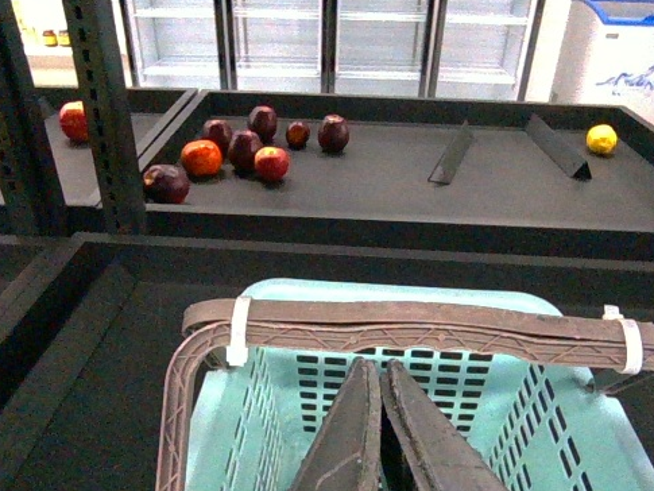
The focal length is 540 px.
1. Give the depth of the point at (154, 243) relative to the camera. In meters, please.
0.810 meters.
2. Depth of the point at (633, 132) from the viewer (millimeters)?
1384 millimeters.
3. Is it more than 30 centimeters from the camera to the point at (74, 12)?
Yes.
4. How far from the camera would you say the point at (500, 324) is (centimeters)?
27.5 centimeters.
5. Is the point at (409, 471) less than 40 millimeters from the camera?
No.
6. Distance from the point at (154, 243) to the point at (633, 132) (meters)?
1.228 meters.
